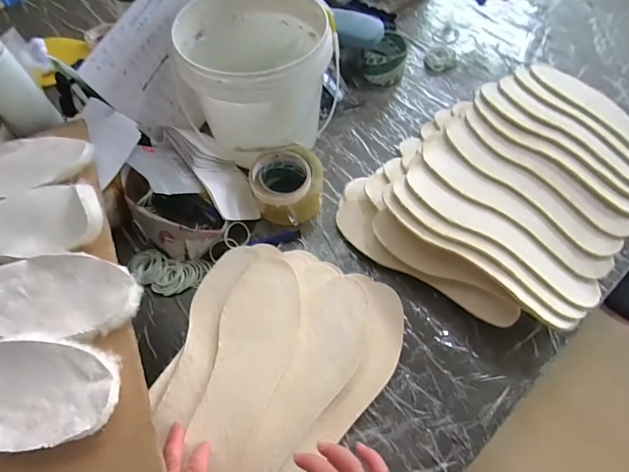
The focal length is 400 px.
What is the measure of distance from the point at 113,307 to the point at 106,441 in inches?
4.80

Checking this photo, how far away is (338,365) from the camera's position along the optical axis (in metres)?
0.463

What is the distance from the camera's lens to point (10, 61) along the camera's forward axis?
0.500m

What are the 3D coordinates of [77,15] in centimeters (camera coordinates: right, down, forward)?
(-50.7, -47.2, 84.9)

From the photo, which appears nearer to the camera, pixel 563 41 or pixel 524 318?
pixel 524 318

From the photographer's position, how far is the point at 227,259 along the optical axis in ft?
1.743

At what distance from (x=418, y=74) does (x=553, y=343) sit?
52.4 centimetres

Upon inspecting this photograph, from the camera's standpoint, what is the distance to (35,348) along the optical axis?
15.11 inches

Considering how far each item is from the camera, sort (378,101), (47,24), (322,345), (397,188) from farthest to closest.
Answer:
(47,24)
(378,101)
(397,188)
(322,345)

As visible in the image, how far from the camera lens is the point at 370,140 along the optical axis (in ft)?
2.245

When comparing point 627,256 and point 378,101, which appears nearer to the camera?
point 627,256

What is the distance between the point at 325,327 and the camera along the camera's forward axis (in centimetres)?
48.1

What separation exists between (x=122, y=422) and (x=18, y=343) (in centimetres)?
13.2

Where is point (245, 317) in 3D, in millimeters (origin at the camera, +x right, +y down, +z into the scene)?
(-84, 99, 482)

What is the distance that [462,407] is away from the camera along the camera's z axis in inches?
18.21

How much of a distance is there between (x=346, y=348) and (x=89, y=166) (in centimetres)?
39.6

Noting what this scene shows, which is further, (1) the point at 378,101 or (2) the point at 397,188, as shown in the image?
(1) the point at 378,101

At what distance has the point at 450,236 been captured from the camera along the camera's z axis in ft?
1.633

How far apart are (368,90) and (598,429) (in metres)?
1.224

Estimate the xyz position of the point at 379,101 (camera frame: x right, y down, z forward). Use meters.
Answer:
(0.120, -0.248, 0.729)

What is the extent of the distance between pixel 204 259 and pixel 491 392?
0.411 meters

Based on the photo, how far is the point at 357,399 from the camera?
45.9 cm

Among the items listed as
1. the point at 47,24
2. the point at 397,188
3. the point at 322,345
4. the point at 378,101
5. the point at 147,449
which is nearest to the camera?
the point at 147,449
